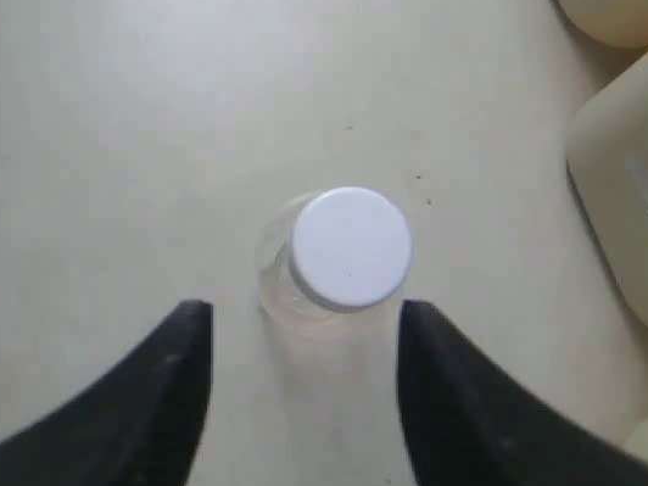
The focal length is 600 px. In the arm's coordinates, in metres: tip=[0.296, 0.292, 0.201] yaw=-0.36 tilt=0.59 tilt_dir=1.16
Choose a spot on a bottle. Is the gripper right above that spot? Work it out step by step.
Bottle: at (344, 258)
Where the gripper would land: (289, 329)
Error right in the image ≈ 0.014 m
Error up in the image ≈ 0.023 m
Image right, in the arm's axes = (cos(yaw), sin(yaw)) = (cos(-0.36), sin(-0.36)) = (0.936, -0.352)
Image up, in the arm's axes = (-sin(yaw), cos(yaw)) = (0.352, 0.936)
Move = error right × image right + error up × image up = 0.014 × (0.936, -0.352) + 0.023 × (0.352, 0.936) = (0.021, 0.017) m
Goal = tip + move = (0.296, 0.292) + (0.021, 0.017) = (0.317, 0.309) m
Length of the move = √(0.021² + 0.017²) = 0.027 m
Lined up (within 0.02 m)? 0.027 ≥ 0.02, so no
